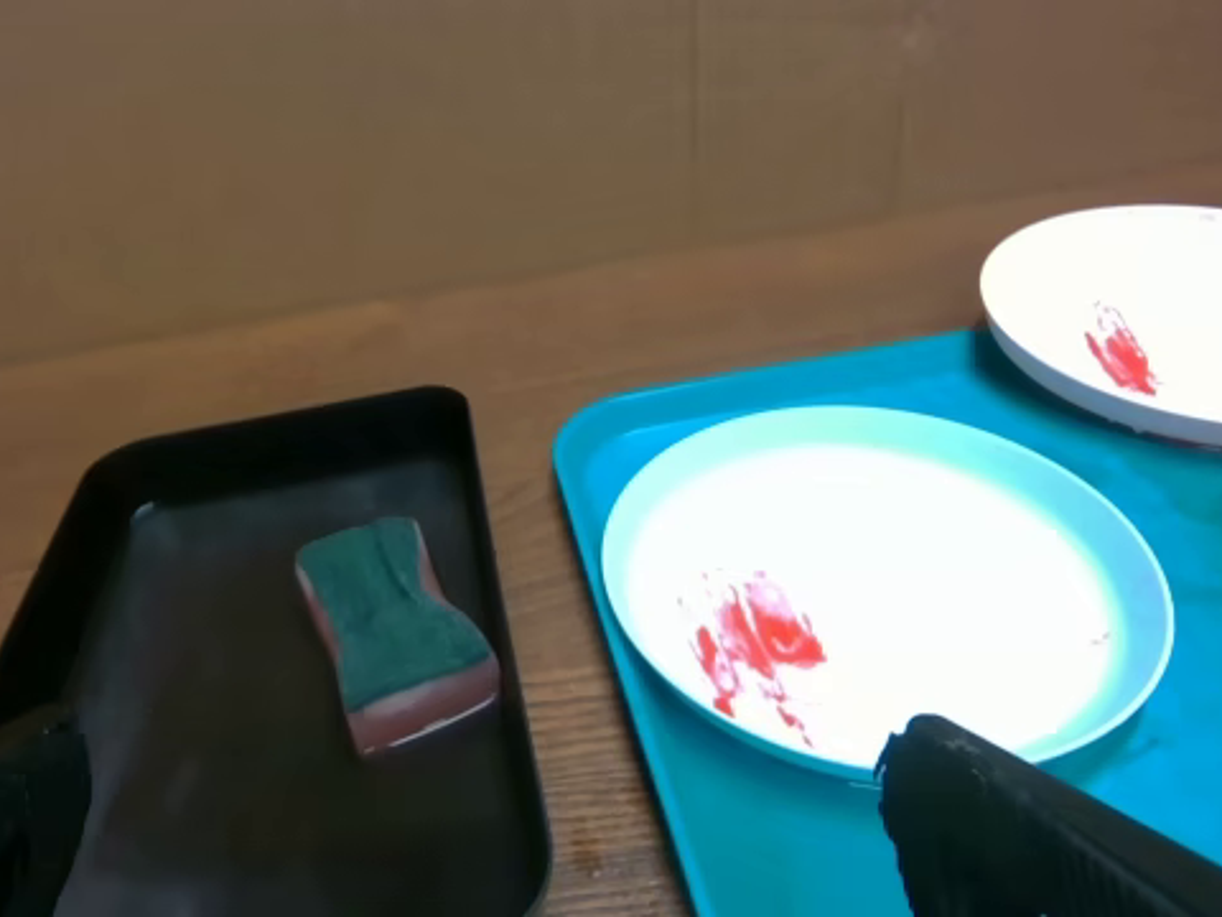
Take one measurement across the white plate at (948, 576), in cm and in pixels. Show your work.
Real size ≈ 18.3 cm
Edge pixels: (614, 611), (1157, 563)
Size in pixels = √((1157 − 614)² + (611 − 563)²) = 545 px
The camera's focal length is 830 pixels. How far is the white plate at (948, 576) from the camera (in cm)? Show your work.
Distance from the camera = focal length × real size / size in pixels = 830 × 18.3 / 545 = 27.9 cm
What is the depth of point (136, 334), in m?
0.64
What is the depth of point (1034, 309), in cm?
42.1
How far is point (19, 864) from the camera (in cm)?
8.2
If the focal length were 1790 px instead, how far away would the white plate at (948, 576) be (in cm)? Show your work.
Distance from the camera = focal length × real size / size in pixels = 1790 × 18.3 / 545 = 60.1 cm
